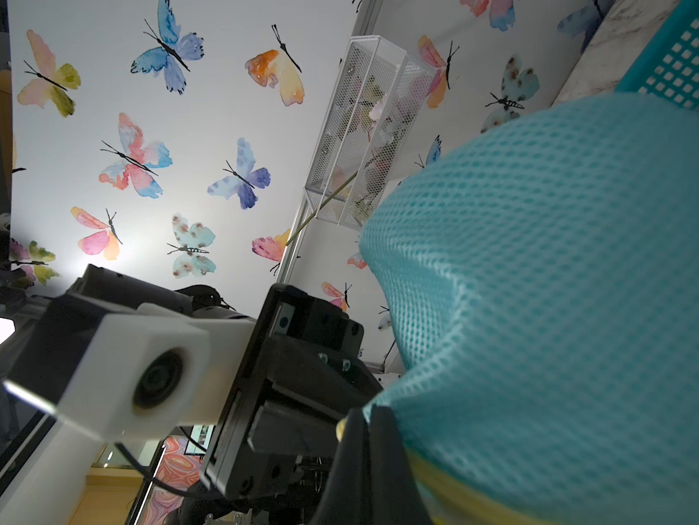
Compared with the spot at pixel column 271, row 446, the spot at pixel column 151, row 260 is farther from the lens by 0.586 m.
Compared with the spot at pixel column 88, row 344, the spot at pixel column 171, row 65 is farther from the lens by 0.462 m.
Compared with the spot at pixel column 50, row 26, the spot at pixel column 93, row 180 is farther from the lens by 0.114 m.
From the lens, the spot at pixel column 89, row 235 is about 0.672 m away.
